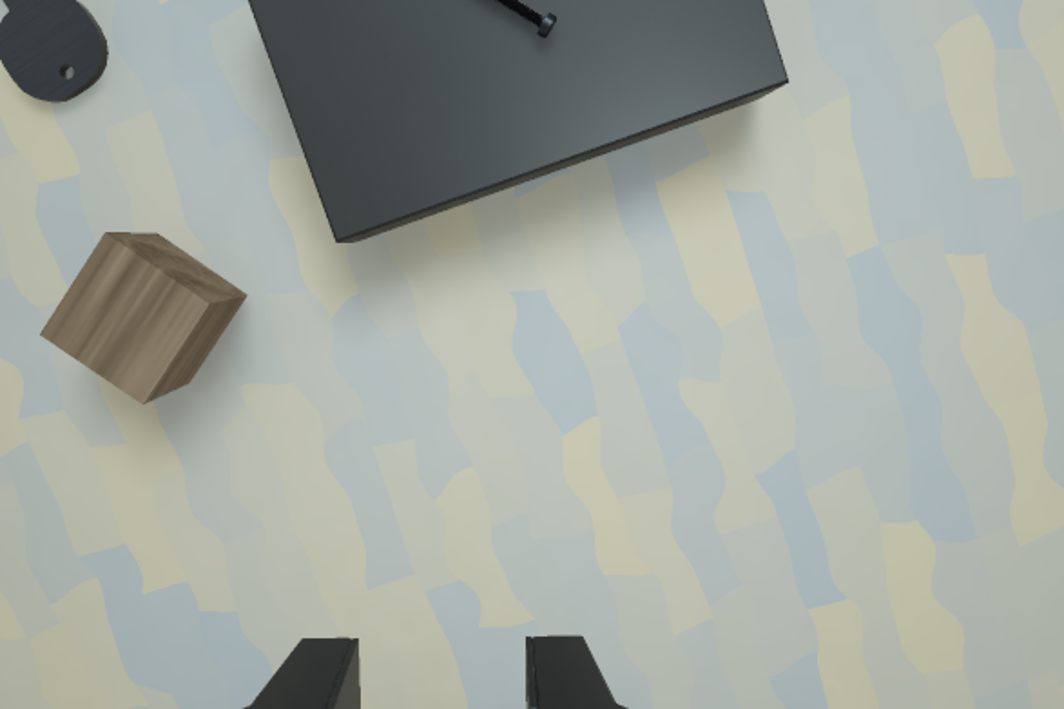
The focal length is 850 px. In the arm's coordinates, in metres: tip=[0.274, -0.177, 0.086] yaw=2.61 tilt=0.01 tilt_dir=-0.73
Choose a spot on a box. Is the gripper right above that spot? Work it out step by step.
Box: pixel (479, 75)
Going straight down, the gripper lands at: (482, 425)
Offset right in the image: about 0.001 m
Offset up in the image: about 0.092 m
Image right, in the arm's axes = (cos(yaw), sin(yaw)) = (cos(2.61), sin(2.61)) = (-0.862, 0.507)
Image up, in the arm's axes = (-sin(yaw), cos(yaw)) = (-0.507, -0.862)
Move = offset right * image right + offset up * image up = 0.001 * (-0.862, 0.507) + 0.092 * (-0.507, -0.862) = (-0.048, -0.079) m
Goal = tip + move = (0.274, -0.177) + (-0.048, -0.079) = (0.226, -0.256) m
Length of the move = sqrt((-0.048)^2 + (-0.079)^2) = 0.092 m
Lined up (within 0.02 m)? 0.092 >= 0.02, so no
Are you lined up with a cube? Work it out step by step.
Cube: pixel (142, 314)
Going straight down, the gripper lands at: (482, 425)
Offset right in the image: about -0.083 m
Offset up in the image: about 0.035 m
Image right, in the arm's axes = (cos(yaw), sin(yaw)) = (cos(2.61), sin(2.61)) = (-0.862, 0.507)
Image up, in the arm's axes = (-sin(yaw), cos(yaw)) = (-0.507, -0.862)
Move = offset right * image right + offset up * image up = -0.083 * (-0.862, 0.507) + 0.035 * (-0.507, -0.862) = (0.054, -0.072) m
Goal = tip + move = (0.274, -0.177) + (0.054, -0.072) = (0.328, -0.249) m
Length of the move = sqrt(0.054^2 + (-0.072)^2) = 0.090 m
Lined up (within 0.02 m)? 0.090 >= 0.02, so no
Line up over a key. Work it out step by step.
Key: pixel (35, 22)
Going straight down, the gripper lands at: (482, 425)
Offset right in the image: about -0.121 m
Offset up in the image: about 0.112 m
Image right, in the arm's axes = (cos(yaw), sin(yaw)) = (cos(2.61), sin(2.61)) = (-0.862, 0.507)
Image up, in the arm's axes = (-sin(yaw), cos(yaw)) = (-0.507, -0.862)
Move = offset right * image right + offset up * image up = -0.121 * (-0.862, 0.507) + 0.112 * (-0.507, -0.862) = (0.048, -0.158) m
Goal = tip + move = (0.274, -0.177) + (0.048, -0.158) = (0.322, -0.335) m
Length of the move = sqrt(0.048^2 + (-0.158)^2) = 0.165 m
Lined up to begin with (within 0.02 m)? 0.165 >= 0.02, so no
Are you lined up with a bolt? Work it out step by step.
Bolt: pixel (506, 0)
Going straight down, the gripper lands at: (482, 425)
Offset right in the image: about 0.008 m
Offset up in the image: about 0.108 m
Image right, in the arm's axes = (cos(yaw), sin(yaw)) = (cos(2.61), sin(2.61)) = (-0.862, 0.507)
Image up, in the arm's axes = (-sin(yaw), cos(yaw)) = (-0.507, -0.862)
Move = offset right * image right + offset up * image up = 0.008 * (-0.862, 0.507) + 0.108 * (-0.507, -0.862) = (-0.062, -0.089) m
Goal = tip + move = (0.274, -0.177) + (-0.062, -0.089) = (0.212, -0.266) m
Length of the move = sqrt((-0.062)^2 + (-0.089)^2) = 0.108 m
Lined up (within 0.02 m)? 0.108 >= 0.02, so no
